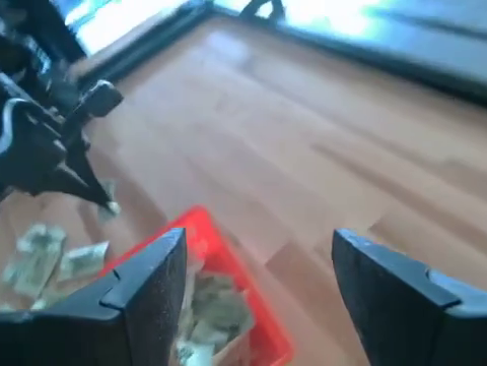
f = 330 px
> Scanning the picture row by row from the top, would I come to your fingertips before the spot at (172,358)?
yes
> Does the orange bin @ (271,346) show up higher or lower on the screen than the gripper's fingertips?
lower
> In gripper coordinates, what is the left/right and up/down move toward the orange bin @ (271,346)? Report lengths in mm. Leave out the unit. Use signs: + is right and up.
+21, -160
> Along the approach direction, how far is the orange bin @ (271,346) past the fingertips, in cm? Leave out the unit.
10.8
